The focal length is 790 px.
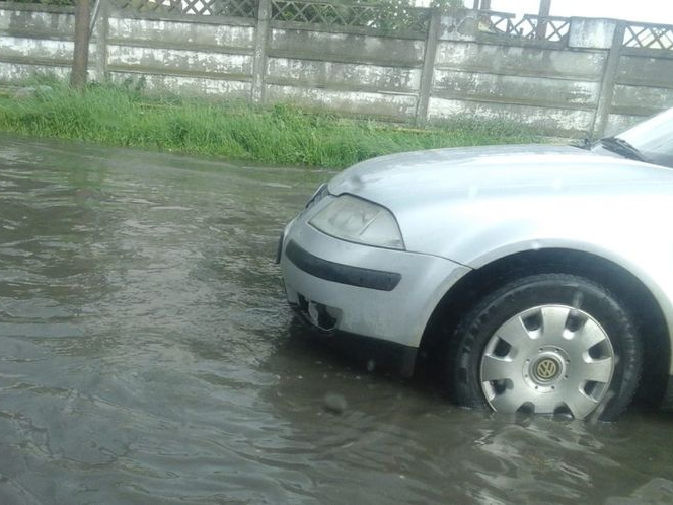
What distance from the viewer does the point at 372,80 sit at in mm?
12821

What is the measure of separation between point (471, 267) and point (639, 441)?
3.29 feet

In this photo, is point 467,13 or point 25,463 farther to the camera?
point 467,13

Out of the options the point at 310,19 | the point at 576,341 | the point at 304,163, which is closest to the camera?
the point at 576,341

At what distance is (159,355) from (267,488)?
1.17m

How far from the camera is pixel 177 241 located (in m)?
5.65

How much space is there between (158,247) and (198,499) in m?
3.12

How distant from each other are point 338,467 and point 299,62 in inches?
427

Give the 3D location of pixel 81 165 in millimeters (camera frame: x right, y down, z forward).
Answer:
(-2832, -963, 8698)

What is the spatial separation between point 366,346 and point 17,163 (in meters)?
6.40

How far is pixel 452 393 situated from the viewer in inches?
128

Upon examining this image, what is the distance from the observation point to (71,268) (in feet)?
15.6

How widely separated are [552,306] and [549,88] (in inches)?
401

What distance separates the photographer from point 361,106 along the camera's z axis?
12952 millimetres

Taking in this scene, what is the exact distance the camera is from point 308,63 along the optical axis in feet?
42.3

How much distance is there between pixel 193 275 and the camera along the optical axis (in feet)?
16.0

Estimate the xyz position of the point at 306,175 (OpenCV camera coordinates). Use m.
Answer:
(-0.37, -0.95, 9.80)

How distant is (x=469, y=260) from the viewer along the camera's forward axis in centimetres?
309

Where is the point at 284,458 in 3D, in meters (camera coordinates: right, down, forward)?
(-0.19, 0.74, 2.82)

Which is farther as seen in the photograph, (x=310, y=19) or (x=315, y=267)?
(x=310, y=19)

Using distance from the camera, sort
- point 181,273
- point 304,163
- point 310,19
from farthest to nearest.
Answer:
point 310,19 → point 304,163 → point 181,273

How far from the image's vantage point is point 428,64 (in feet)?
41.4

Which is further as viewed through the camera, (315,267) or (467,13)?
(467,13)
